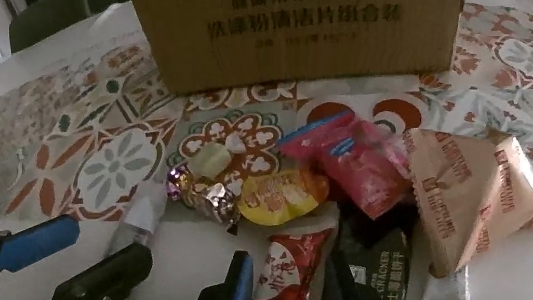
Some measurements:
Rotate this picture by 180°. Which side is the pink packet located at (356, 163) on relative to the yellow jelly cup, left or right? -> Left
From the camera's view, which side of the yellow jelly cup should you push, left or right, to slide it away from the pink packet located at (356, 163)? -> Right
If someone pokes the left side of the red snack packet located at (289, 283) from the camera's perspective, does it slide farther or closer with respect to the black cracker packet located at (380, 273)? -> Closer
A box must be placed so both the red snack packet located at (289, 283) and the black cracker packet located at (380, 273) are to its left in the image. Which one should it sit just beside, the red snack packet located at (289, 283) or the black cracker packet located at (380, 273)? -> The black cracker packet
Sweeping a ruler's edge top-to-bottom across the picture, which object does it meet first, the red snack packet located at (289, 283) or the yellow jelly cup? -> The yellow jelly cup
